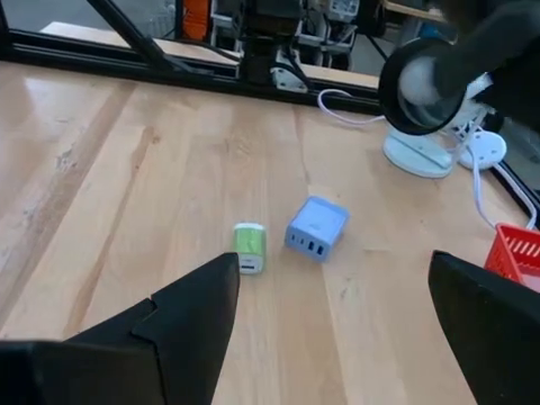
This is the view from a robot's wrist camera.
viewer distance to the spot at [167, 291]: 7.8 centimeters
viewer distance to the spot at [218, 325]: 8.8 centimeters
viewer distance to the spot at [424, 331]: 29.4 centimeters
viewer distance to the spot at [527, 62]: 19.9 centimeters
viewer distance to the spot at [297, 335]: 27.6 centimeters
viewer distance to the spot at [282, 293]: 30.4 centimeters
